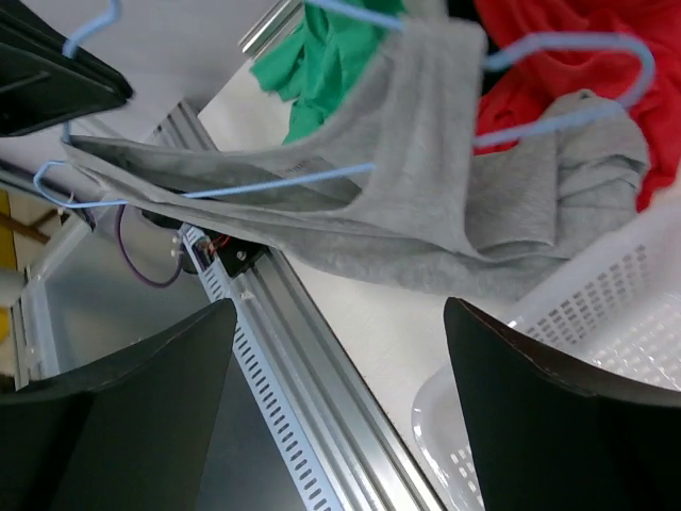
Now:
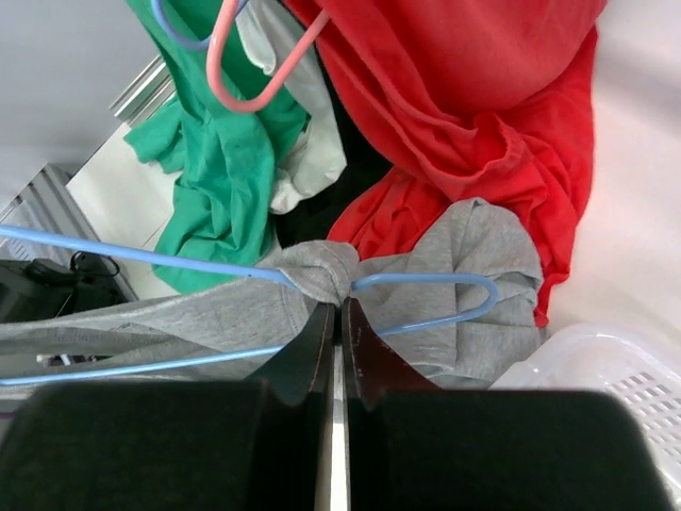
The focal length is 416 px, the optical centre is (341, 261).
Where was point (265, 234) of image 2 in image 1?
hidden
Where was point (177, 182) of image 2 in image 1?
[294, 104]
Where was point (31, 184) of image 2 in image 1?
[169, 116]
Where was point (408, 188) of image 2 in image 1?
[512, 92]
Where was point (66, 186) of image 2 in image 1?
[198, 117]
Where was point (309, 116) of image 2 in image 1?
hidden
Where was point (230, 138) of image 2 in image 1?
[348, 52]
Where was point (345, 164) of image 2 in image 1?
hidden
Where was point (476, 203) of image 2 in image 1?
[583, 95]
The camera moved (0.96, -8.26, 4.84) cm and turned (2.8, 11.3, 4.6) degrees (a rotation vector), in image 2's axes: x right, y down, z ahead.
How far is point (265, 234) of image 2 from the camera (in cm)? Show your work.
In image 1: hidden, so can't triangulate
Depth by eye ≈ 45.6 cm
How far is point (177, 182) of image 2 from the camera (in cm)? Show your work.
In image 1: (294, 104)
Lens distortion: small
Without the rotation = (294, 104) rotated by (-2.8, -11.3, -4.6) degrees = (197, 128)
Parallax in y = 128 − 182 = -54 px
Pixels from centre = 128 − 261 = -133 px
Depth = (focal length × move down − pixels from centre × move ahead) / parallax = (416 × (-8.26) − (-133) × 4.84) / (-54) = (-3436.16 − (-643.72)) / (-54) = -2792.44 / (-54) = 51.7 cm
